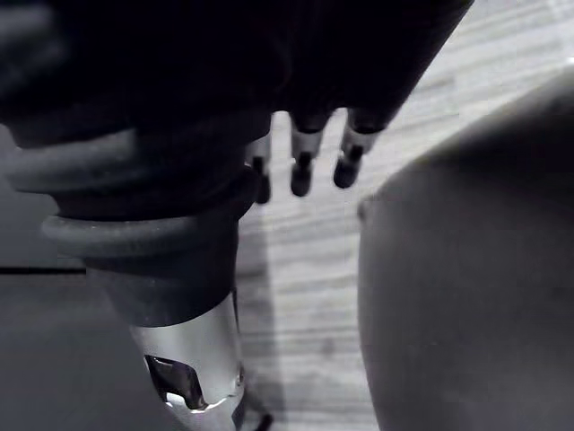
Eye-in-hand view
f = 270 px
Prompt: Figure out the depth difference between the point at (x=251, y=386) and the closer point at (x=265, y=112)
A: 12.6 inches
B: 22.2 inches
C: 7.2 inches
D: 39.0 inches
Response: B

Prompt: what depth is the point at (x=432, y=128) at
A: 36.7 inches
B: 22.2 inches
Response: B

Prompt: Find the depth of the point at (x=510, y=41).
A: 21.1 inches
B: 14.5 inches
Response: A

Prompt: Estimate, in the real 3D scene, the distance from the point at (x=251, y=386) to the point at (x=263, y=258).
A: 11.5 inches
B: 29.0 inches
C: 18.3 inches
Response: A

Prompt: Check: the point at (x=263, y=258) nearer than 57 inches to camera?
A: No
B: Yes
Response: B

